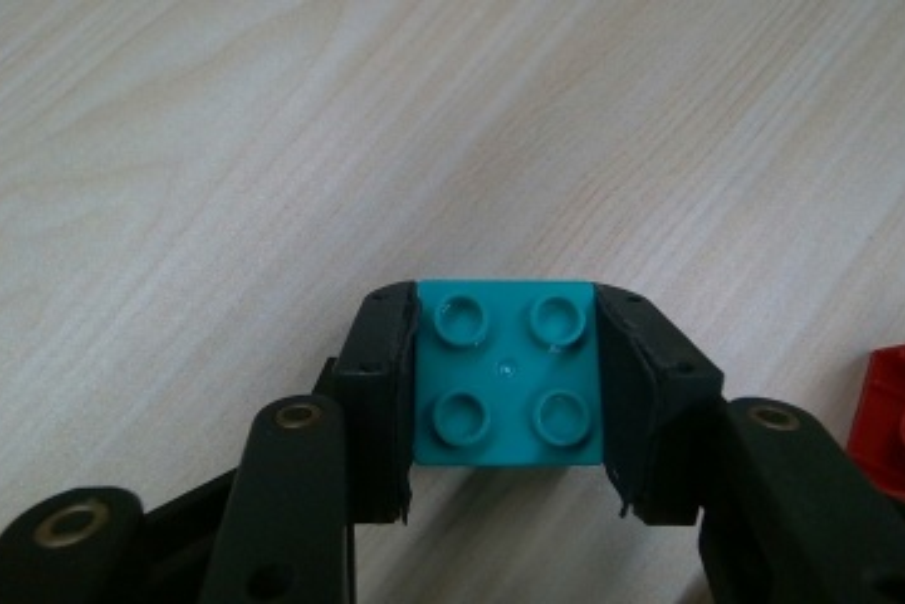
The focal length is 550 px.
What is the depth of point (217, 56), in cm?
12.9
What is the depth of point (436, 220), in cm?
12.1
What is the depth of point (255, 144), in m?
0.12
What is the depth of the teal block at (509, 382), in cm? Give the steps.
True size ~ 2.9 cm
Endpoints: (509, 283), (509, 464)
Apparent size = 464 - 283 = 181 px
Depth = focal length * true size / apparent size = 550 * 2.9 / 181 = 8.8 cm
